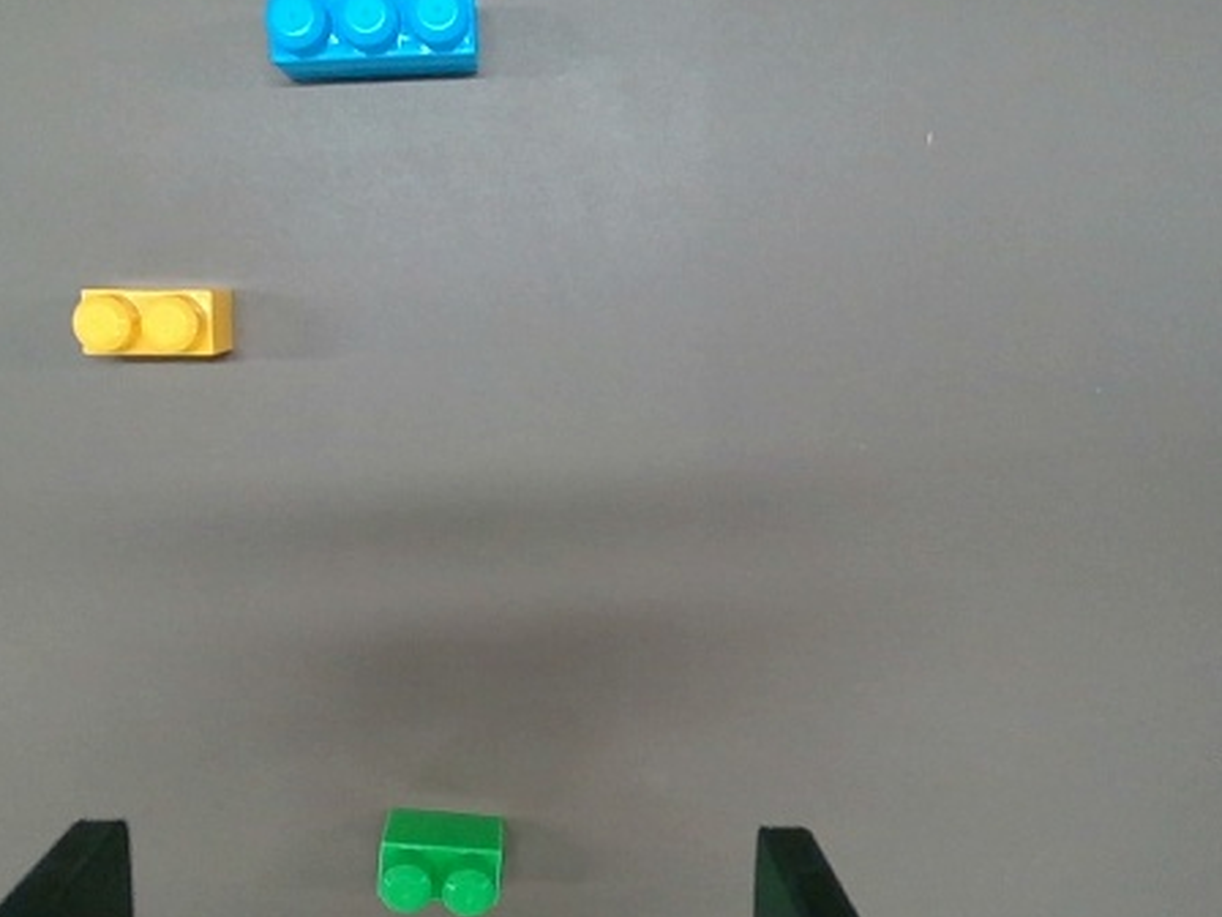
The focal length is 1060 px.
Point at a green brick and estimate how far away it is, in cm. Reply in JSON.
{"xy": [445, 861], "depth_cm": 54.4}
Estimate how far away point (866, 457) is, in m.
0.555
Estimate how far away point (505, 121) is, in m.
0.526
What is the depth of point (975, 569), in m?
0.566
